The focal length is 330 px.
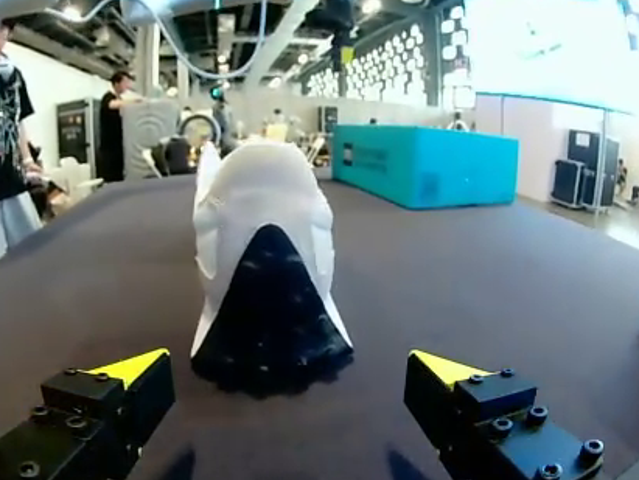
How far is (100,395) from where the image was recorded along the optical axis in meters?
0.061

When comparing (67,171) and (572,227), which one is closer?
(572,227)

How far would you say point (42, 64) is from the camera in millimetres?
2941

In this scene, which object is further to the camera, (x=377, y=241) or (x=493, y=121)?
(x=493, y=121)

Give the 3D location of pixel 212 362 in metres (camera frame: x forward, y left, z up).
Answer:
(0.159, 0.056, -0.066)

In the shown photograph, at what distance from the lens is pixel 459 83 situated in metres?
5.384

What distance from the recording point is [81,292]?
23.6cm

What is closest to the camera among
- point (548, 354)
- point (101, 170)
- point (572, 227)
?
point (548, 354)

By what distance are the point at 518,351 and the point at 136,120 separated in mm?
3362

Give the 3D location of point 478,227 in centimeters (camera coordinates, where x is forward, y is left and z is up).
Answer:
(44.8, -23.7, 1.8)

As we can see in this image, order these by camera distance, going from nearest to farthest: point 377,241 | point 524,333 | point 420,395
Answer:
point 420,395 → point 524,333 → point 377,241

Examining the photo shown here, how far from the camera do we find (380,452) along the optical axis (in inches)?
4.81

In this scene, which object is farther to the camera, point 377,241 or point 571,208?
point 571,208

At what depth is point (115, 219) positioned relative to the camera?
0.465 meters

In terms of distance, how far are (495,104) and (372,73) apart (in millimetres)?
3037

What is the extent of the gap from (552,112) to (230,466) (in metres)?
6.036

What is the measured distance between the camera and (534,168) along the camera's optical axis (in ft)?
15.264

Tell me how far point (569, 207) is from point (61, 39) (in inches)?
371.94

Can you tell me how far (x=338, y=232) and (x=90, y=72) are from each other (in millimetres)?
6919

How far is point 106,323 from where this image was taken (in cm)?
20.0

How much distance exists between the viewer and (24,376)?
0.419 ft

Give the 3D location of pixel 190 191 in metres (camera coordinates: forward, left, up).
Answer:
(0.684, 0.286, 0.108)

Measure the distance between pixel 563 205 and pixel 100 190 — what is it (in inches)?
232.56
